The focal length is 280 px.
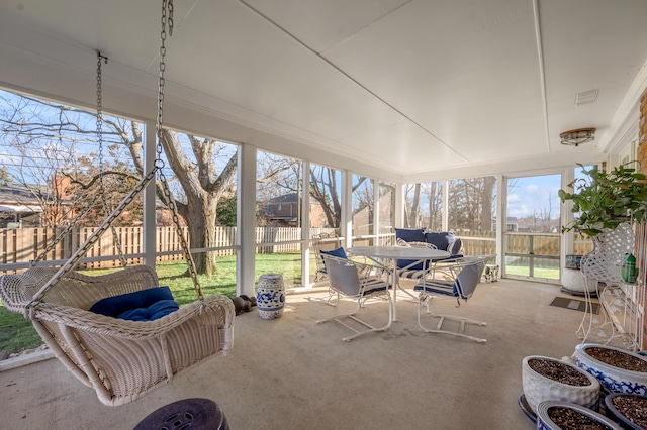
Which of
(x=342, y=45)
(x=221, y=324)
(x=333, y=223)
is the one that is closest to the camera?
(x=221, y=324)

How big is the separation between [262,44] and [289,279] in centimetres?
340

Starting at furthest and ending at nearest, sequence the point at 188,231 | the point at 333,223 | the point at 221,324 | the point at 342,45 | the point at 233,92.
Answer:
1. the point at 333,223
2. the point at 188,231
3. the point at 233,92
4. the point at 342,45
5. the point at 221,324

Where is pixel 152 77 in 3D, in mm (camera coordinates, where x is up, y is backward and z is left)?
(1267, -2580, 1574)

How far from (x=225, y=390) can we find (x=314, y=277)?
2.95 meters

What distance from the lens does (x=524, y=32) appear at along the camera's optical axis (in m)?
1.89

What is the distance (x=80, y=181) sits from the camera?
263cm

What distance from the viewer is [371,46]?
2076 mm

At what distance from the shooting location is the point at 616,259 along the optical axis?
2.36m

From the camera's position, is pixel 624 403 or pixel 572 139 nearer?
pixel 624 403

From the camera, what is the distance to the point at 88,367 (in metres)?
1.10

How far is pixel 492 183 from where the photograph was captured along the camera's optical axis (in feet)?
19.8

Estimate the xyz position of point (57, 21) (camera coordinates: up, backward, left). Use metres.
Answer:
(1.28, -1.86, 1.76)

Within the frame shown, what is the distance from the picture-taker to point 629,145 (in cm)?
378

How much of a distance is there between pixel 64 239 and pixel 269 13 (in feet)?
8.73

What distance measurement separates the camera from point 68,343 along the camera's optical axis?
103 centimetres

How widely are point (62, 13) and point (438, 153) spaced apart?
5.20 meters

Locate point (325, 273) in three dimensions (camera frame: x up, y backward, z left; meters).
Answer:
(-0.81, -3.90, -0.02)

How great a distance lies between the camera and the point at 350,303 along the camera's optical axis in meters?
3.95

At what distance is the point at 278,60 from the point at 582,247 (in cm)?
595

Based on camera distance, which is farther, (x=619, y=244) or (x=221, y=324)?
(x=619, y=244)

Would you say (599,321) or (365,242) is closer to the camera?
(599,321)

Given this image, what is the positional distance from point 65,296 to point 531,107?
445 centimetres
